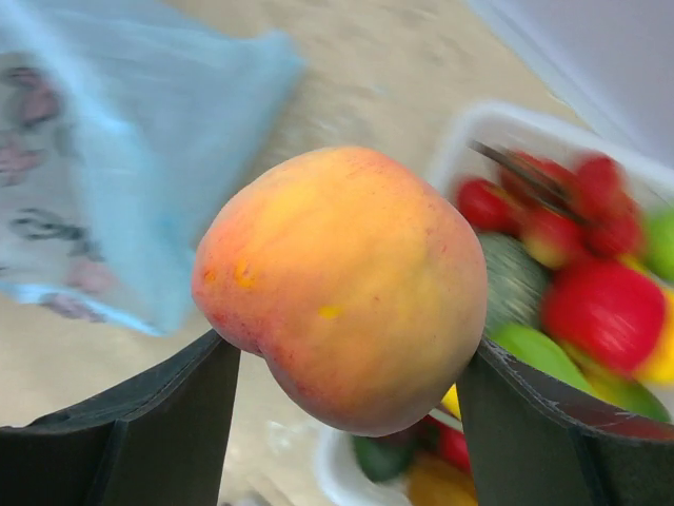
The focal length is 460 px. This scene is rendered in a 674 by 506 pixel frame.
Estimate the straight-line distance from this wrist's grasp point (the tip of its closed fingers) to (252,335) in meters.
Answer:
0.048

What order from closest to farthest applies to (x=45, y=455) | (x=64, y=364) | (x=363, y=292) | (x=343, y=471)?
(x=45, y=455) → (x=363, y=292) → (x=343, y=471) → (x=64, y=364)

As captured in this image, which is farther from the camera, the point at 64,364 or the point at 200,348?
the point at 64,364

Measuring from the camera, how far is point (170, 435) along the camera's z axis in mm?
90

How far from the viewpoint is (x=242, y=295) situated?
106 mm

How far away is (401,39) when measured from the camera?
496mm

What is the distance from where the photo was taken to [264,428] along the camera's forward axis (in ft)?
1.465

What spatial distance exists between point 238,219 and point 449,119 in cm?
42.1

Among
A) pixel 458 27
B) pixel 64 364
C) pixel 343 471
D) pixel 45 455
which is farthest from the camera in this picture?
pixel 458 27

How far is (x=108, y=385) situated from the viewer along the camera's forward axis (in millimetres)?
453

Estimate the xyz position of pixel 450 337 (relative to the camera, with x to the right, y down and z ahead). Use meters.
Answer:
(0.027, 0.020, 0.109)

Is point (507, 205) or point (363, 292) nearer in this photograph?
point (363, 292)

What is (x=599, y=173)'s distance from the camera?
0.319 metres

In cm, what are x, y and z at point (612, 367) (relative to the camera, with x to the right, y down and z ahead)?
(18.2, 7.5, 29.1)

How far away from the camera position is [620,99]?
46.6 cm

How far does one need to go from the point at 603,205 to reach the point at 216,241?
0.983 ft

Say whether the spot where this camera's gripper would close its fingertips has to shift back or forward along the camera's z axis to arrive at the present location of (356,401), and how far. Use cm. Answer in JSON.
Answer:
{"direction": "back", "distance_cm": 4.3}

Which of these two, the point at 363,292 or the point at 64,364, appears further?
the point at 64,364

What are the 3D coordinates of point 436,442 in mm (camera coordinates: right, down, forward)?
(80, 151, 360)

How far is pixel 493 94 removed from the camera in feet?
1.598

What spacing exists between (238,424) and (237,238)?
38.6 cm

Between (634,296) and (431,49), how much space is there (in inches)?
13.31

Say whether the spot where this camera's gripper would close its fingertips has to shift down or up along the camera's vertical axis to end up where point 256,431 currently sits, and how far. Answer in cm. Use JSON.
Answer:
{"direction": "down", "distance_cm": 14.6}

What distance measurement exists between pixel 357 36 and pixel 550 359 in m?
0.386

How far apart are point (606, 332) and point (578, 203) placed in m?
0.094

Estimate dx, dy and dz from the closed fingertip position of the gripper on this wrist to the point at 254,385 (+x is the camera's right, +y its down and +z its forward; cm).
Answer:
(-8.6, 10.2, 30.5)

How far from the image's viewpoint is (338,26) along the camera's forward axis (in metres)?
0.499
